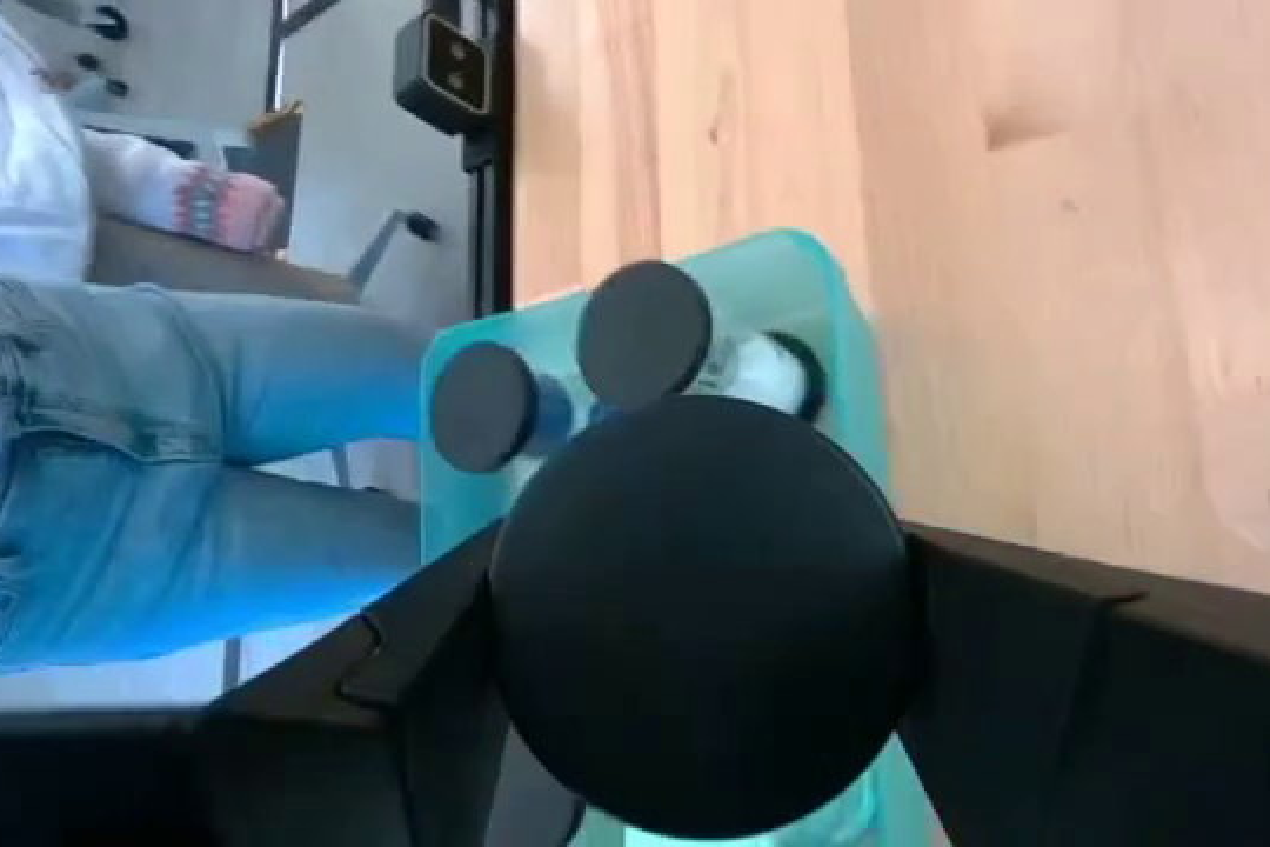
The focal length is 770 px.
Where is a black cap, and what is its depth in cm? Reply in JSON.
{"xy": [647, 316], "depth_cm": 23.0}
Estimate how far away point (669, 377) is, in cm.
22.2
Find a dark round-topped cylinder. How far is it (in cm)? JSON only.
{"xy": [499, 408], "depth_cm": 25.9}
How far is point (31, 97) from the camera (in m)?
1.042
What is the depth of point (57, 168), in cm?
105.1
